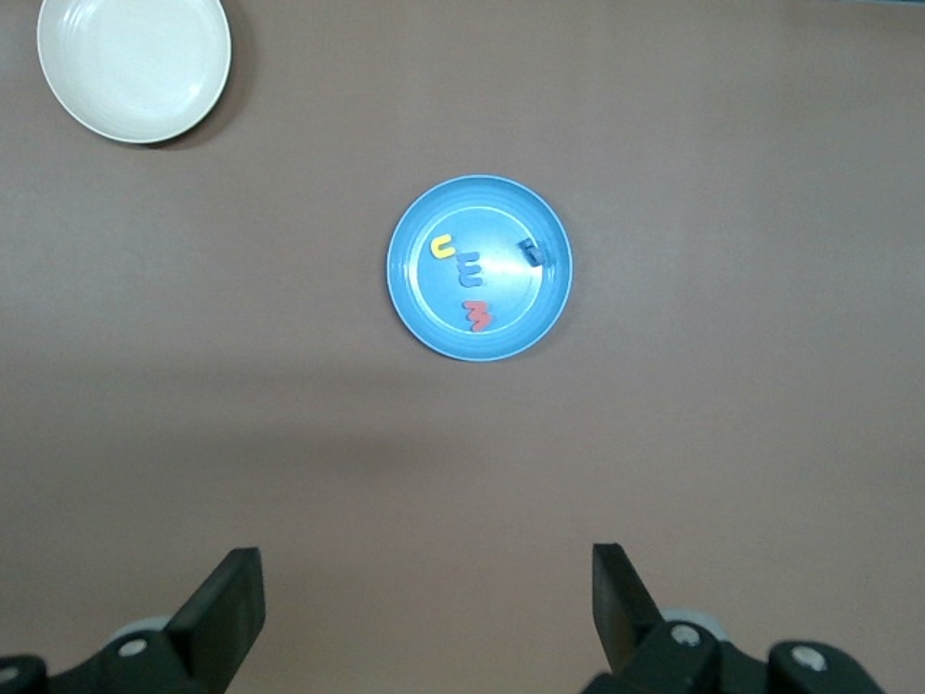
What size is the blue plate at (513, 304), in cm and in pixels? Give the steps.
Actual size ≈ 19.8 cm
Opposite edges: (479, 175), (479, 362)
Size in the image = 362 − 175 = 187 px
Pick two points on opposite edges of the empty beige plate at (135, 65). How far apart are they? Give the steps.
Actual size ≈ 18.9 cm
Opposite edges: (44, 72), (229, 72)
Size in the image = 229 − 44 = 185 px
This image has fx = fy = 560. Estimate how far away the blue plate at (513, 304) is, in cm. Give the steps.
Depth = focal length × actual size ÷ size in the image = 560 × 19.8 ÷ 187 = 59.3 cm
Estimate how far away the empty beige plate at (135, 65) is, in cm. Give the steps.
Depth = focal length × actual size ÷ size in the image = 560 × 18.9 ÷ 185 = 57.2 cm
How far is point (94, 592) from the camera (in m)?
0.64
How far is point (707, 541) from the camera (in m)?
0.64
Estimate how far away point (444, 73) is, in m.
0.60
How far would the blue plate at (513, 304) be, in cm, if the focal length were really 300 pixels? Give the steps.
Depth = focal length × actual size ÷ size in the image = 300 × 19.8 ÷ 187 = 31.8 cm
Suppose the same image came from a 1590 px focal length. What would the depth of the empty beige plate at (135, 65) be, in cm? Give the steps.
Depth = focal length × actual size ÷ size in the image = 1590 × 18.9 ÷ 185 = 162.4 cm
